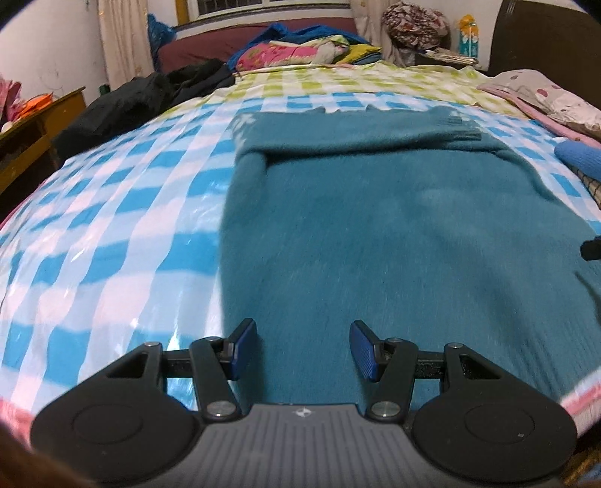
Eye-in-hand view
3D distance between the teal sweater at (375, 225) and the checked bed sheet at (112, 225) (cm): 29.3
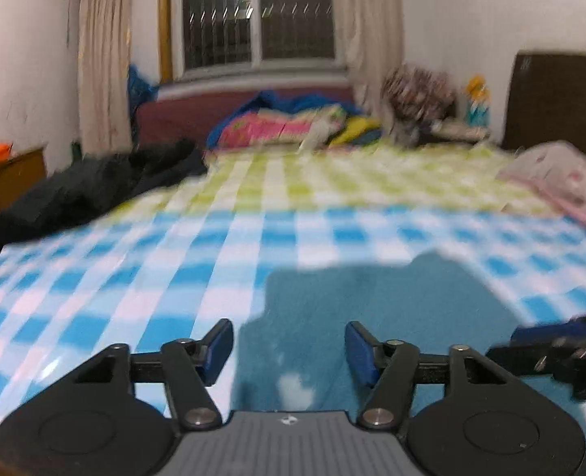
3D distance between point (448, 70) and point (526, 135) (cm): 98.7
